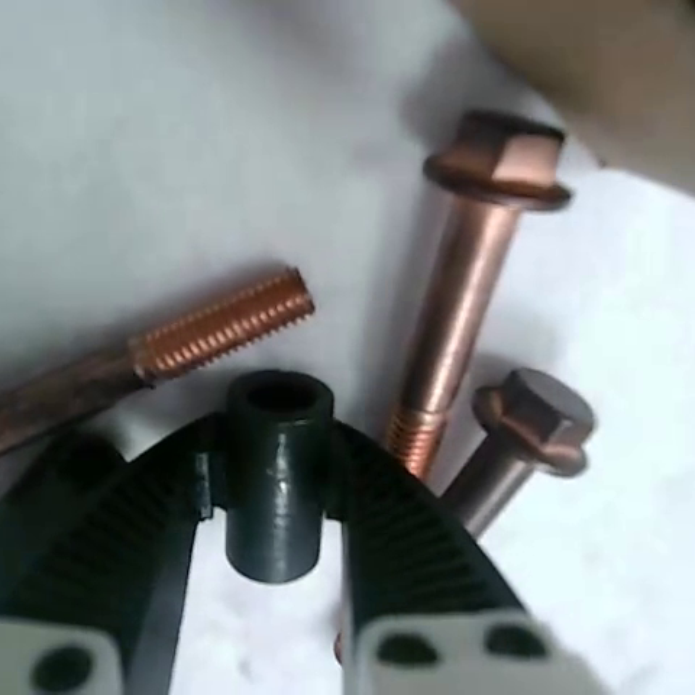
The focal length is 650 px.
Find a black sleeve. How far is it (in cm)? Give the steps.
Position in the image: (275, 507)
Opposite edges: (279, 371), (279, 582)
Size in the image = 582 − 371 = 211 px
Physical size ≈ 3.9 cm
Distance from the camera = focal length × physical size / size in the image = 650 × 3.9 / 211 = 12.0 cm
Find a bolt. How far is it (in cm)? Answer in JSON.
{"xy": [97, 377], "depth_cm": 10.5}
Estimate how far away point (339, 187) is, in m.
0.099
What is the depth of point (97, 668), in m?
0.072
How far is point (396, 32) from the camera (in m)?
0.091
